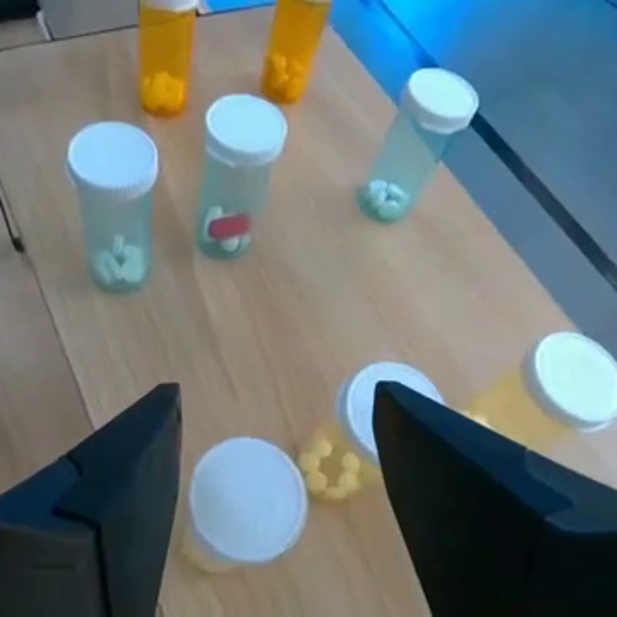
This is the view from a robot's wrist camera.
**If someone looked at this image through the back of the sheet, on which side of the pill bottle at (x=437, y=108) would they see the orange bottle at (x=300, y=28), left or right?**
right

**Suppose a bug flipped the camera feed horizontally. Would the pill bottle at (x=437, y=108) then show up to the left or right of the yellow medicine bottle at (x=331, y=456)?**
left

